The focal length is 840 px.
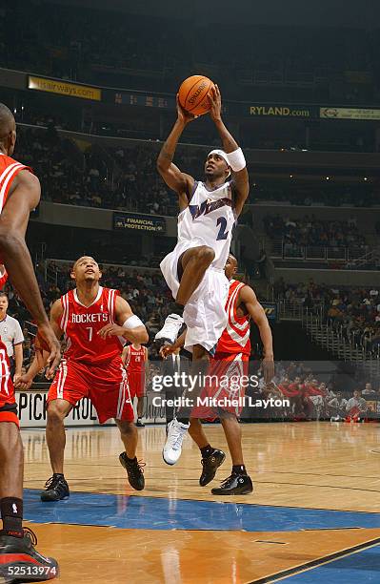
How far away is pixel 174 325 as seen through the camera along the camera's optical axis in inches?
268

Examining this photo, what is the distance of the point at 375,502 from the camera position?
6.53 meters

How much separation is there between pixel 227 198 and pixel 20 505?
368cm

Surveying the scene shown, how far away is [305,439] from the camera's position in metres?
14.4

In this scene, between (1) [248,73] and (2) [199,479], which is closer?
(2) [199,479]

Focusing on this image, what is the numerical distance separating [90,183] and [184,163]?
15.3ft

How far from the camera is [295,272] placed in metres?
31.5

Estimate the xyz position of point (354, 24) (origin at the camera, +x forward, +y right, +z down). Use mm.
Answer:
(38812, 7582, -12294)

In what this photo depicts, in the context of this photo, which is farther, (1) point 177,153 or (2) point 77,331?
(1) point 177,153

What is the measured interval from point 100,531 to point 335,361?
20.7 metres

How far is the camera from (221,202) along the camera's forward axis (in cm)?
671

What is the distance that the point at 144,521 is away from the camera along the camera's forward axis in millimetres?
5422

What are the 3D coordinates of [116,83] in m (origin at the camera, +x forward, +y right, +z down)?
(34.00, -2.96, -8.39)

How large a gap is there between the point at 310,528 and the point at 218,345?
255cm

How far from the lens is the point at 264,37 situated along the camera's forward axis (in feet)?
124

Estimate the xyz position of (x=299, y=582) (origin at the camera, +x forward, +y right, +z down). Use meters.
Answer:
(3.71, 0.48, 1.28)

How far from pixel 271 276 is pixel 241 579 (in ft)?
88.2

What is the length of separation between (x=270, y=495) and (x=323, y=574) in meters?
2.99

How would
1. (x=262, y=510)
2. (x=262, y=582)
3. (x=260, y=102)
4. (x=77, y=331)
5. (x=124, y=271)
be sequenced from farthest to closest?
(x=260, y=102)
(x=124, y=271)
(x=77, y=331)
(x=262, y=510)
(x=262, y=582)

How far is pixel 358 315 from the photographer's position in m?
29.3

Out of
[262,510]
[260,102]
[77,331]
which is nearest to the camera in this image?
[262,510]

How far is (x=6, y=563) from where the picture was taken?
3428mm

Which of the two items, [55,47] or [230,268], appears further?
[55,47]
